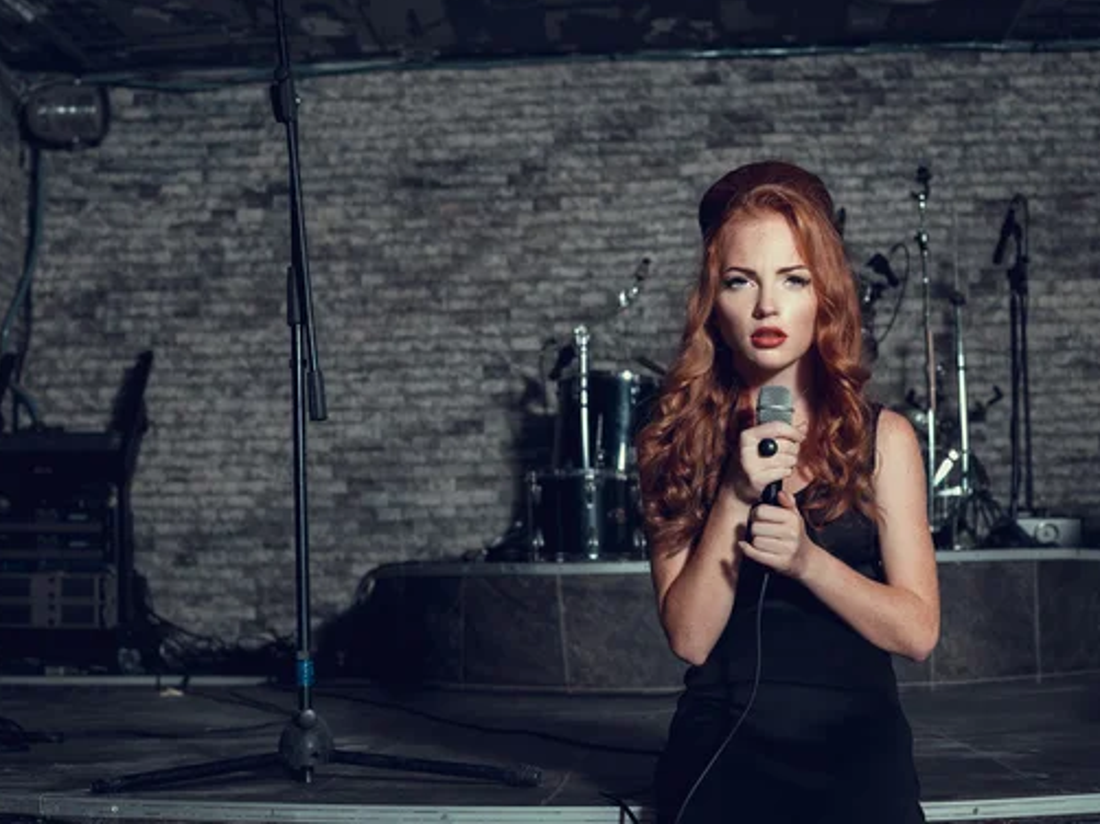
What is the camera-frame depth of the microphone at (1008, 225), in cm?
765.8
